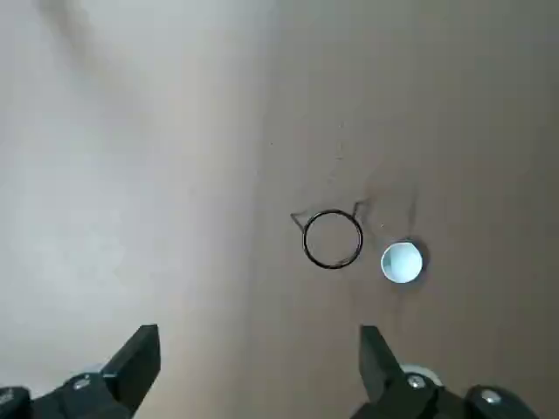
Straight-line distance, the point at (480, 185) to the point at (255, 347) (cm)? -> A string stretched from the point at (480, 185) to the point at (255, 347) would measure 47.6 cm.
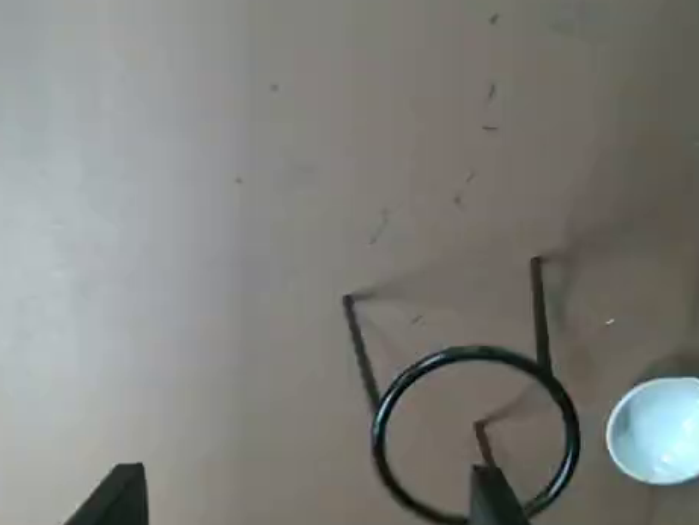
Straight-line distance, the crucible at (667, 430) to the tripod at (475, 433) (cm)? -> A string stretched from the crucible at (667, 430) to the tripod at (475, 433) would measure 11.0 cm.
